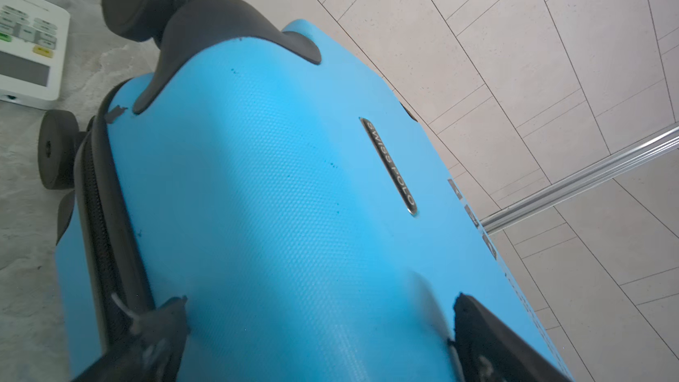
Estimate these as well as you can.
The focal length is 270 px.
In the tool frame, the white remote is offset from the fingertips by 10.6 in to the left, 2.3 in up and 8.1 in forward.
